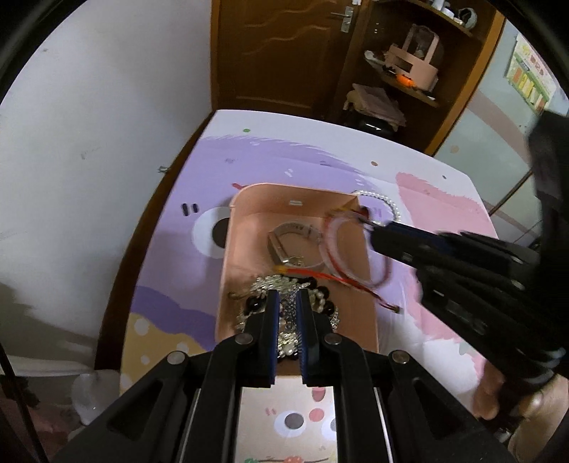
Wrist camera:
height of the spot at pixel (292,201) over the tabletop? 2.8 centimetres
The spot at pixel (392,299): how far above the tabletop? 0.0 centimetres
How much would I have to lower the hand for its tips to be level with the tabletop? 8.0 centimetres
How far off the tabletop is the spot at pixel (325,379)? 13.0 centimetres
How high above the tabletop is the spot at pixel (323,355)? 12.6 centimetres
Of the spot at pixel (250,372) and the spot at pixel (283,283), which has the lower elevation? The spot at pixel (283,283)
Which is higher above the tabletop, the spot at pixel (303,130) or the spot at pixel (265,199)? The spot at pixel (265,199)
